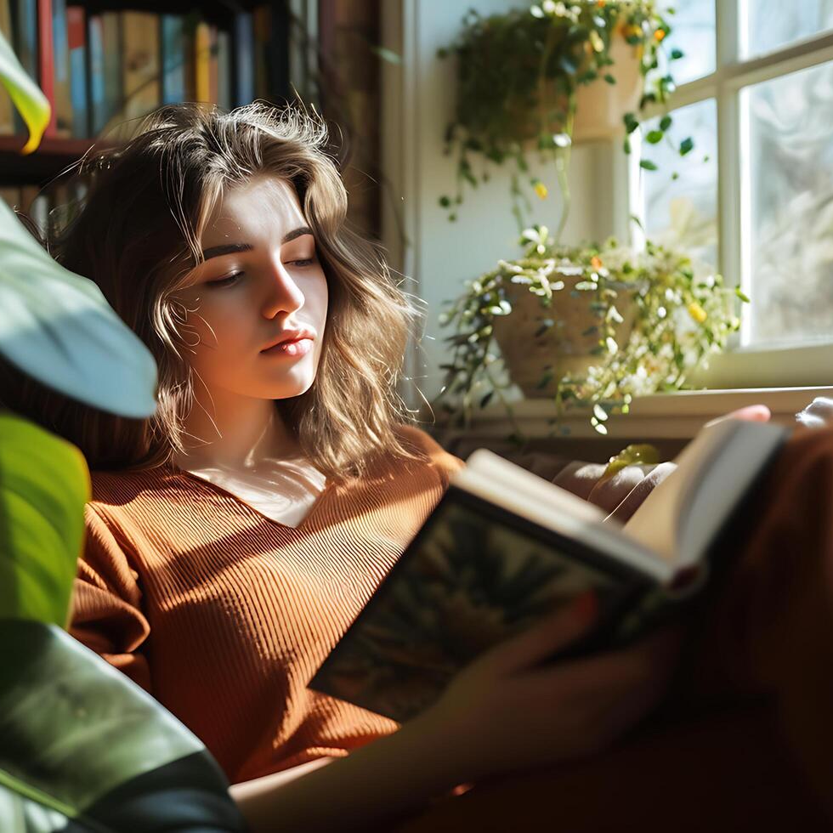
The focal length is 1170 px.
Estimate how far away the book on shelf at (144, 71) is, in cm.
221.7
